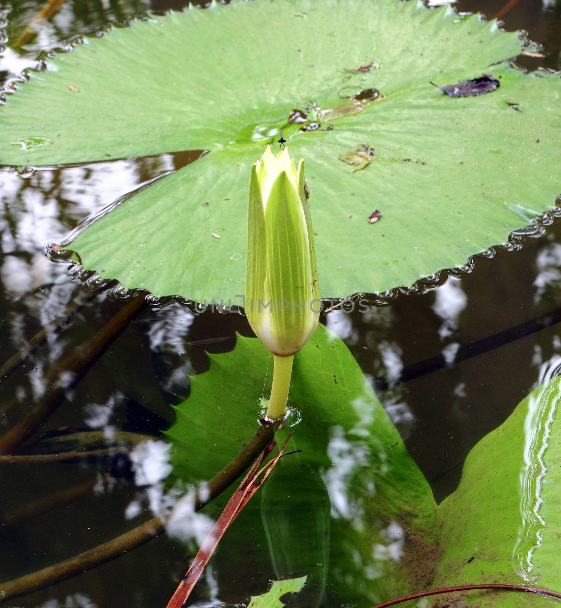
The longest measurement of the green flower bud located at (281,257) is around 3.1 in.
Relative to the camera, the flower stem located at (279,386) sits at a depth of 13.8 in.
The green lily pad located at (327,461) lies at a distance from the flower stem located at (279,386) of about 1.9 in.
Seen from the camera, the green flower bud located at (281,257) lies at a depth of 11.8 in.
